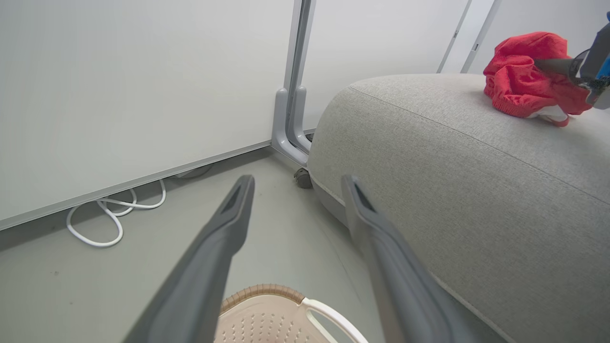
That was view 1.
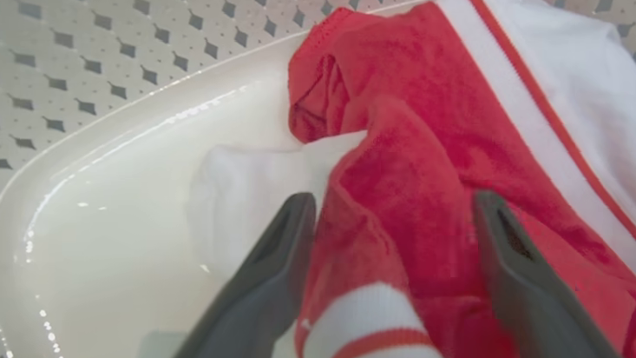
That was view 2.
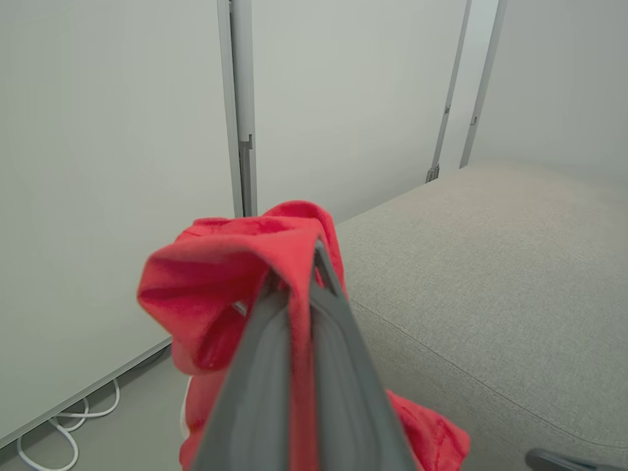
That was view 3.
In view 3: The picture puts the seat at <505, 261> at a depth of 52.6 cm.
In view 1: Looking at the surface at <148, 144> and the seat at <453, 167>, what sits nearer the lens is the seat at <453, 167>.
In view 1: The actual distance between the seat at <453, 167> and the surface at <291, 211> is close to 39.5 cm.
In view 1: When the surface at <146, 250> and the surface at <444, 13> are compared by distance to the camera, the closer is the surface at <146, 250>.
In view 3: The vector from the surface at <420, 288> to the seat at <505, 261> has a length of 16.6 cm.
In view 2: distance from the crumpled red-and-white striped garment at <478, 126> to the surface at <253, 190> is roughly 9.2 cm
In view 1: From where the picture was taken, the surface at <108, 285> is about 38.5 cm away.
